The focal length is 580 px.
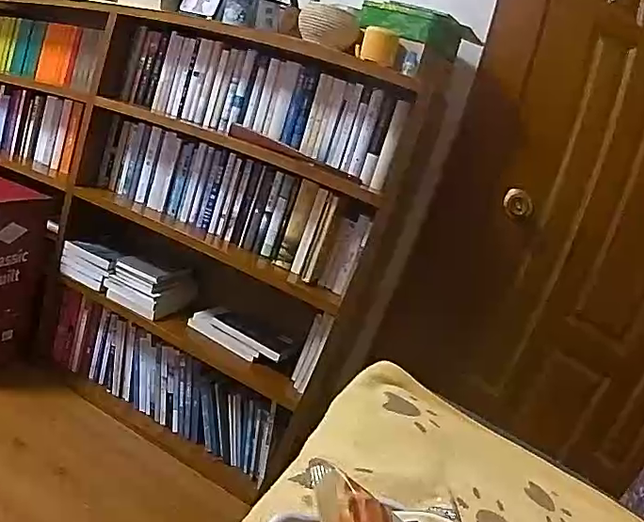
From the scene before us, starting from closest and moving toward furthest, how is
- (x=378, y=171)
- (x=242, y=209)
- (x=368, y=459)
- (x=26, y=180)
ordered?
(x=368, y=459) → (x=378, y=171) → (x=242, y=209) → (x=26, y=180)

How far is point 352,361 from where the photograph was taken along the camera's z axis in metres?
1.505

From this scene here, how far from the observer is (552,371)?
1383 millimetres

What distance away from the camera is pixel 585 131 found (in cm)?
128.6

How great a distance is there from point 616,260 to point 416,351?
1.906 feet

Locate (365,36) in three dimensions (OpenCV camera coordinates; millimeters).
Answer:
(118, -485, 1193)

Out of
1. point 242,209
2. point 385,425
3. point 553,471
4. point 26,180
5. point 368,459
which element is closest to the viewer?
point 368,459

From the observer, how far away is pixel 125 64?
1.442 meters

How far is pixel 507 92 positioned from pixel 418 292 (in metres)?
0.556

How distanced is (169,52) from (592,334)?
126.7 cm

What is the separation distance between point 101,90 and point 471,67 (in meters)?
0.943

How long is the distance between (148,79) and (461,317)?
100.4 cm

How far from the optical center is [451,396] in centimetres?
147.6

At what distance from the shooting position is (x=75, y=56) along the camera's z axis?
5.016 feet

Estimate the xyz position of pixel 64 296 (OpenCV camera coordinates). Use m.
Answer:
(-0.738, 0.091, 1.554)

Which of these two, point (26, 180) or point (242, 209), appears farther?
point (26, 180)

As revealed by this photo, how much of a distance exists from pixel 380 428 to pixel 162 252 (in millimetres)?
1223

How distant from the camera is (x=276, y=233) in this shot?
1390 mm

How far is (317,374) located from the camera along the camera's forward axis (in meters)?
1.357

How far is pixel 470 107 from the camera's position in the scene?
136.7 cm

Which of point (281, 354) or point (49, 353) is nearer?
point (281, 354)

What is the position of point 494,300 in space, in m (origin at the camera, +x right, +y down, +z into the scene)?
(0.438, 0.082, 1.413)

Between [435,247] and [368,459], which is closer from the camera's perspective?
[368,459]
